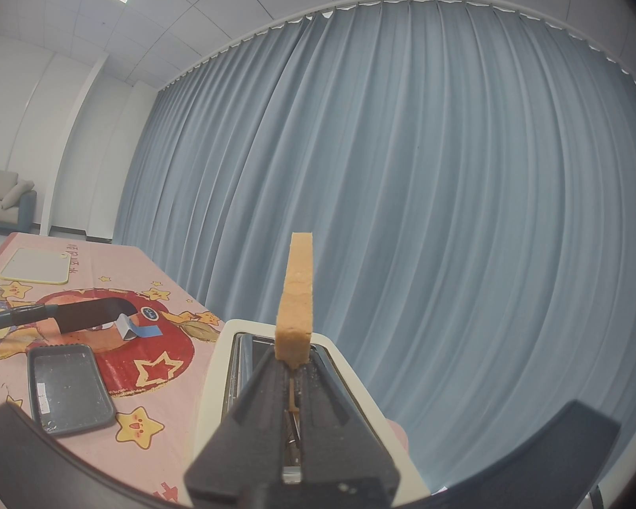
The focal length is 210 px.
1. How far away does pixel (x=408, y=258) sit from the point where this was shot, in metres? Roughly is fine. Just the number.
0.78
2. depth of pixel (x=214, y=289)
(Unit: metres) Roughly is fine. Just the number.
1.14
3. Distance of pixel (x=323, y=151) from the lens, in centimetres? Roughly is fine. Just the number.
94
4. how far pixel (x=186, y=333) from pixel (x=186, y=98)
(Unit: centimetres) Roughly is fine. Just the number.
262
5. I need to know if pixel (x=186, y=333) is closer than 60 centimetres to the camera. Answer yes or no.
yes
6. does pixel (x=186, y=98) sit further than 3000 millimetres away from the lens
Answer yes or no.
no
